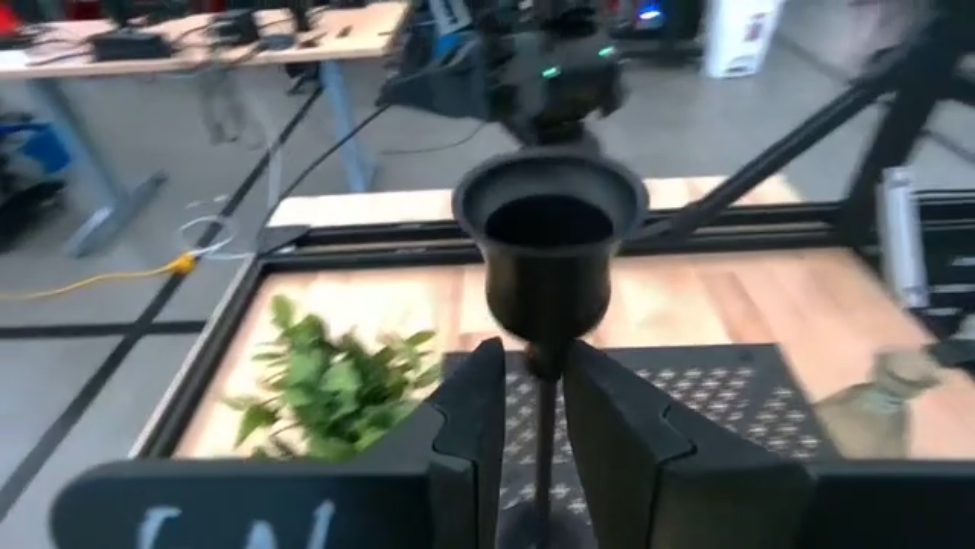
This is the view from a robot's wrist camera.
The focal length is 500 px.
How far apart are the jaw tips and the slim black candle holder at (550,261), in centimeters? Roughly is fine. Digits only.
3
